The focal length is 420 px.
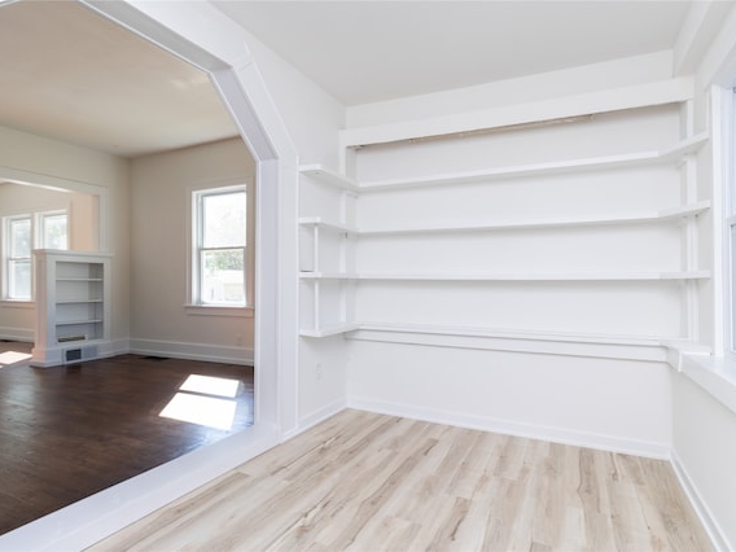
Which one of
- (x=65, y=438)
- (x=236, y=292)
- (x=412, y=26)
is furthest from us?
(x=236, y=292)

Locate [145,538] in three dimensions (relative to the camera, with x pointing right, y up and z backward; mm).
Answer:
(-942, -1115, -1792)

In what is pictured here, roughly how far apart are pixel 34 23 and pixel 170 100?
127 centimetres

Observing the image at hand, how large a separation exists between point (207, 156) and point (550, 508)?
5.35 m

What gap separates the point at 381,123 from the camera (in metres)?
3.48

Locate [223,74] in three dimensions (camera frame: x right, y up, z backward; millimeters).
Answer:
(-846, 1183, -2466)

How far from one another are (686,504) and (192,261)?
5.51 meters

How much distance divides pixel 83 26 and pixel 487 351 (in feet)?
11.9

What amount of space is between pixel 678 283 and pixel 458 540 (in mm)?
2090

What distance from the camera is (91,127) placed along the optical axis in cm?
494

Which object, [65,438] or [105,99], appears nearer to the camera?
[65,438]

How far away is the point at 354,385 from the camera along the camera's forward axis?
11.8 ft

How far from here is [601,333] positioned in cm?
278

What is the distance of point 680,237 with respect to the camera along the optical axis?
8.47ft

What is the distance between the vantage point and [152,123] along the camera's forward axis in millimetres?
4752

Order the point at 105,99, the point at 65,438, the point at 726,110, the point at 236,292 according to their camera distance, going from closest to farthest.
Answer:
the point at 726,110
the point at 65,438
the point at 105,99
the point at 236,292

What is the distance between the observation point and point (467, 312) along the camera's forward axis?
3217 millimetres

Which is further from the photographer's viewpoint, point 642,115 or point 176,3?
point 642,115

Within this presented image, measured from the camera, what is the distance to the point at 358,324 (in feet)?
11.3

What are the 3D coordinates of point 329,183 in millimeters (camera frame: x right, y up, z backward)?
(-303, 740, -3337)

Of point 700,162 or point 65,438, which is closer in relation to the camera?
point 700,162

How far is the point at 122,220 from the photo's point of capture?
617 centimetres

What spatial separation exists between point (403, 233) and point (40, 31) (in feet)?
9.64
